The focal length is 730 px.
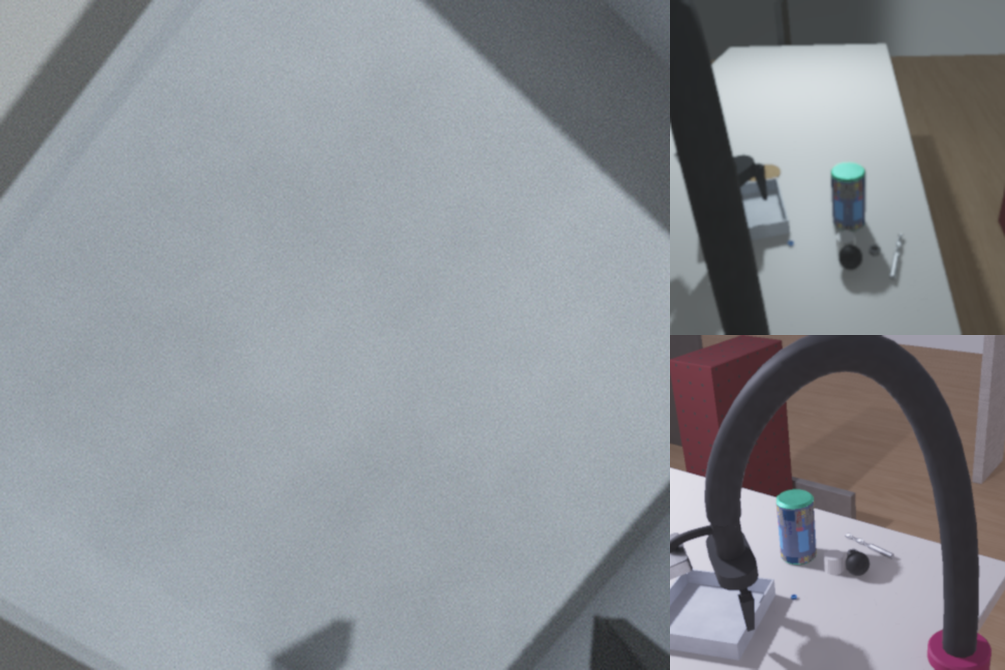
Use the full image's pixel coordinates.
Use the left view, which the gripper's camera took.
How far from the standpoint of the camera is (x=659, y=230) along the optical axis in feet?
0.527

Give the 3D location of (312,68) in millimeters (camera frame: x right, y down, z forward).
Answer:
(-4, -52, 137)

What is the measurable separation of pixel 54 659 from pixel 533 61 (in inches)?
6.46

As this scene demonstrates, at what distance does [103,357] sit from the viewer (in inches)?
5.69

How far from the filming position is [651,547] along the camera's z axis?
0.588ft

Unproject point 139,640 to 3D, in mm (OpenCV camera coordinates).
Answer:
(-37, 58, 142)

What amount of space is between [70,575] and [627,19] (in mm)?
157

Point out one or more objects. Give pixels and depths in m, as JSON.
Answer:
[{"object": "tray", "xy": [375, 312], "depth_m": 0.153}]

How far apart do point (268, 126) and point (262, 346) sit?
0.147 ft

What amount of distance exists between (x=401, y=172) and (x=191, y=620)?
0.105 meters

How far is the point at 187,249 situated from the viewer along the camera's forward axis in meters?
0.142

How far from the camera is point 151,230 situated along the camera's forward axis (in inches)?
5.49

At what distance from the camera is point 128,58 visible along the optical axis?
0.344 feet

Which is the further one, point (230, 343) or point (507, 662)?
point (507, 662)

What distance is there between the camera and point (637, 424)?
6.81 inches

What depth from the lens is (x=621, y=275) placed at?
0.531 feet
